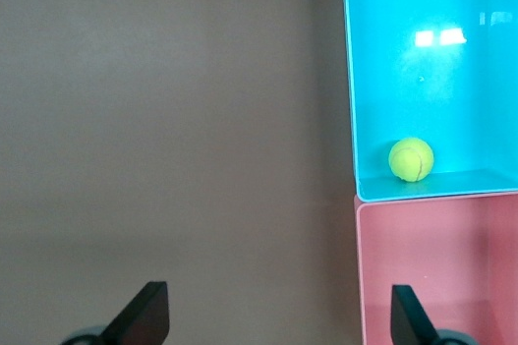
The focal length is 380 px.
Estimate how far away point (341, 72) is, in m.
0.590
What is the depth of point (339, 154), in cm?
60.9
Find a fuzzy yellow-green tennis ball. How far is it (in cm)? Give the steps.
Position in the image: (411, 158)
Opposite edges: (388, 159), (432, 159)
Span in pixels = 432 - 388 = 44 px
Physical span ~ 6.4 cm
Distance = focal length * physical span / span in pixels = 380 * 6.4 / 44 = 55.3 cm
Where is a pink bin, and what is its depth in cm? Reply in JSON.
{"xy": [459, 249], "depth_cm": 63.5}
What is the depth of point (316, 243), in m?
0.630
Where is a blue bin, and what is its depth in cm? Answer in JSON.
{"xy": [439, 18], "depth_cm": 58.2}
